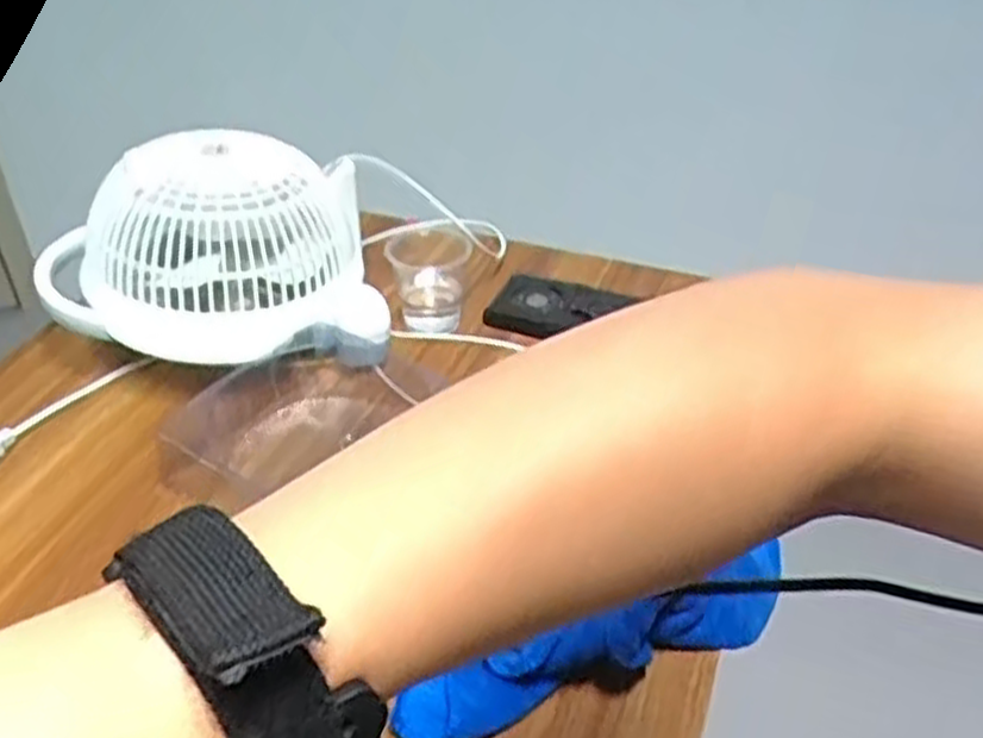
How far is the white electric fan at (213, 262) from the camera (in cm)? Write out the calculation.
Opposite edges: (37, 292), (380, 292)
True span ≈ 28.0 cm
Apparent span = 380 - 37 = 343 px
Focal length ≈ 920 px
Distance from the camera = focal length × true span / apparent span = 920 × 28.0 / 343 = 75.1 cm
